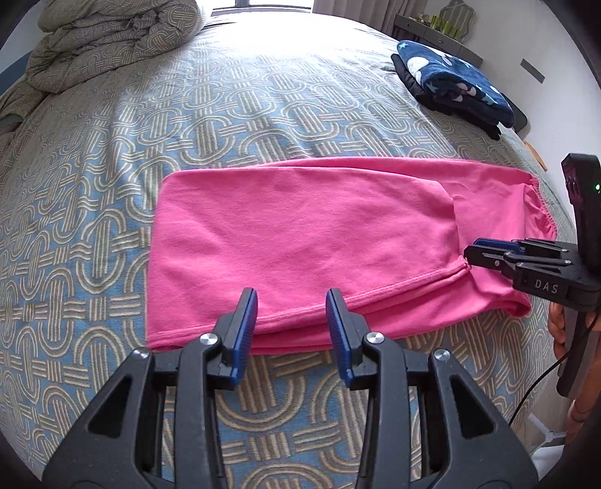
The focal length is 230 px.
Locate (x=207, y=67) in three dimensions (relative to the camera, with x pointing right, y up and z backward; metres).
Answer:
(-0.163, 0.335, -0.344)

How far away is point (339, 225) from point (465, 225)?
0.16 meters

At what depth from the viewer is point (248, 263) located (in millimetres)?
153

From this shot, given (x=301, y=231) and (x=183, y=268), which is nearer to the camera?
(x=183, y=268)

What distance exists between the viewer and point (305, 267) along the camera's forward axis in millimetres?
154

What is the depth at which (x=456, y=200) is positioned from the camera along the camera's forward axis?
216mm

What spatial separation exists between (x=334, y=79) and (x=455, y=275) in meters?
0.37

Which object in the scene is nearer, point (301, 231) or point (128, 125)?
point (301, 231)

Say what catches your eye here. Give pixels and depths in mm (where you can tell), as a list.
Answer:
- waistband (541, 210)
- patterned bedspread (263, 123): 252 mm
- pink pants (307, 240): 163 mm

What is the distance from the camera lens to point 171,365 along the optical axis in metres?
0.07

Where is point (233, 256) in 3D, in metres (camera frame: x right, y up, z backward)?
(-0.038, -0.012, -0.154)

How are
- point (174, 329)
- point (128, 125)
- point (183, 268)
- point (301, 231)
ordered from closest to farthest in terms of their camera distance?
point (174, 329) < point (183, 268) < point (301, 231) < point (128, 125)

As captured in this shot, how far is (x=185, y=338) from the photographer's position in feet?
0.39

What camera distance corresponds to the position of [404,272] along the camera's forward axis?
0.15m

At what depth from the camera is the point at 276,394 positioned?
126 mm

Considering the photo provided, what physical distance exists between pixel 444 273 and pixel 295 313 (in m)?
0.12

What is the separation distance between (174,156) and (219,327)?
21.3 centimetres

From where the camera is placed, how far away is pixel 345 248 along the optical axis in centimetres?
16.2
